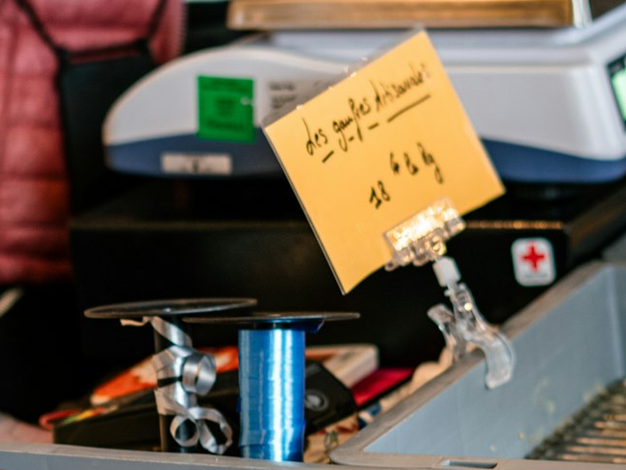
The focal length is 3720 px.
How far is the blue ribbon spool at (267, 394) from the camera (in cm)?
230.5
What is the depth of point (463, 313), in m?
2.435
